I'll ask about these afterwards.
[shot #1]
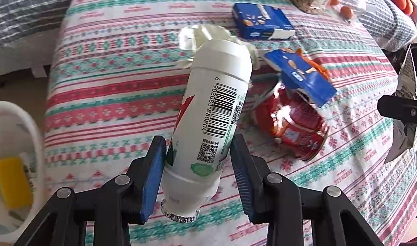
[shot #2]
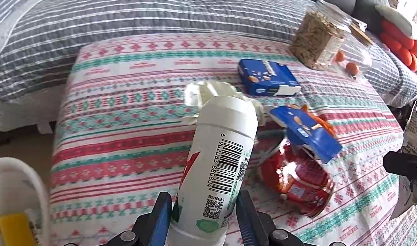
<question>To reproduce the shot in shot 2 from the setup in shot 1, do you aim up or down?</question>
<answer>up</answer>
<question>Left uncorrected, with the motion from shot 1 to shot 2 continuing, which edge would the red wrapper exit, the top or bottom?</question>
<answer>bottom</answer>
